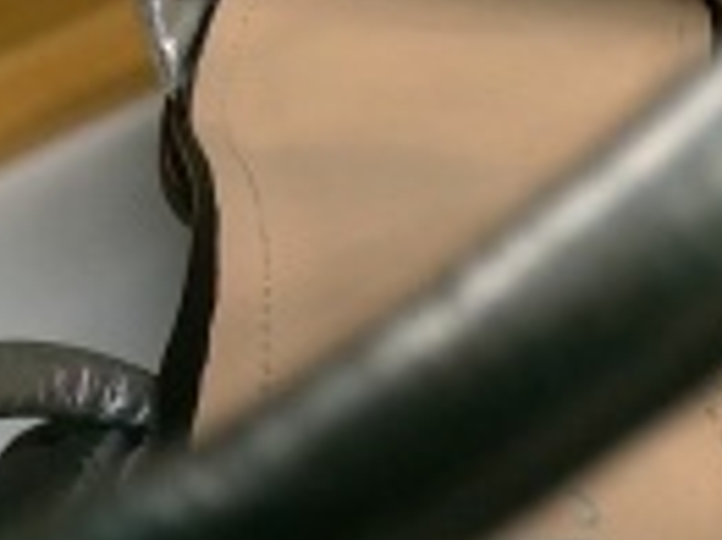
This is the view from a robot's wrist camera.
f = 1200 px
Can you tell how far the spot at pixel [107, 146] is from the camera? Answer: 24.8 cm
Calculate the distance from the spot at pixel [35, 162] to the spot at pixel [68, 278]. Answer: 3.3 cm
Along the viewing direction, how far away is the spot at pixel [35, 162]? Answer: 24.4 cm
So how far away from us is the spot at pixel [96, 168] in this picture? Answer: 24.4 cm
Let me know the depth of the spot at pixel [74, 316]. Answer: 21.5 cm
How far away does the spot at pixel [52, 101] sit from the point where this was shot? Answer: 24.6 cm
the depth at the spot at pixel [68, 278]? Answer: 22.3 cm
